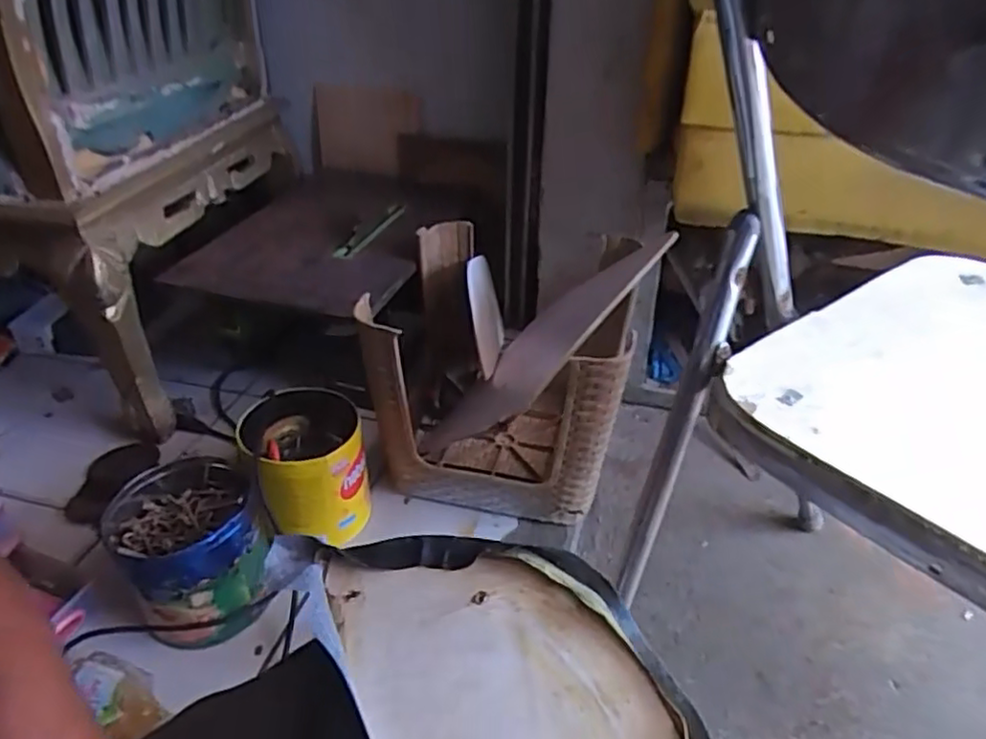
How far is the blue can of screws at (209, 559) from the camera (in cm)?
76.5
